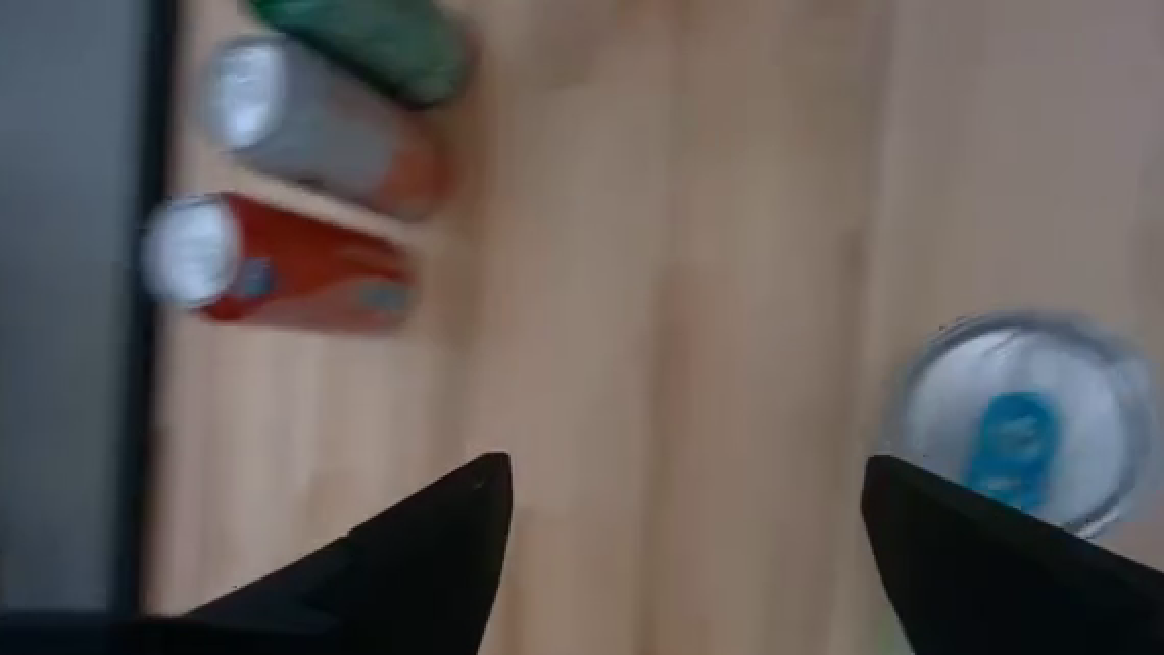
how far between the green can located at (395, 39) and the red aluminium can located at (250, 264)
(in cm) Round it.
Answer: ~14 centimeters
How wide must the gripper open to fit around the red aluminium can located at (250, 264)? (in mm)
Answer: ~55 millimeters
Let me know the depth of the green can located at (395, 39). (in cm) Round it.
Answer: ~34 centimeters
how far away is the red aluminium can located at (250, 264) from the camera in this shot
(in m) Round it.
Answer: ~0.30 meters
